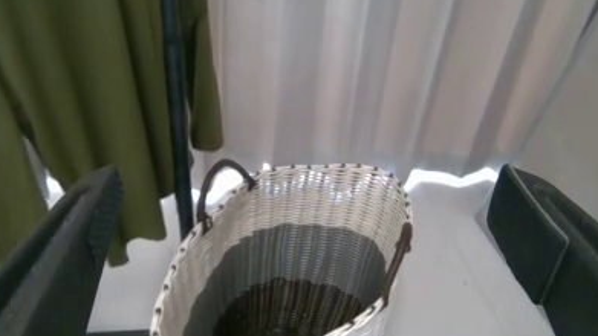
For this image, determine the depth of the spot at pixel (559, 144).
About 1.32 metres from the camera.
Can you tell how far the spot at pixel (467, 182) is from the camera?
About 1.67 metres from the camera.
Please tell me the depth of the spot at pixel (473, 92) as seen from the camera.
1.48 metres or so.
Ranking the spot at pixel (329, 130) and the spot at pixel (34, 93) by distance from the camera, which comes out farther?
The spot at pixel (329, 130) is further away.
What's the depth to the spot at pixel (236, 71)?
Around 1.32 metres.
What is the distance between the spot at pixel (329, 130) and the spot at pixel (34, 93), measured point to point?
roughly 1.00 metres
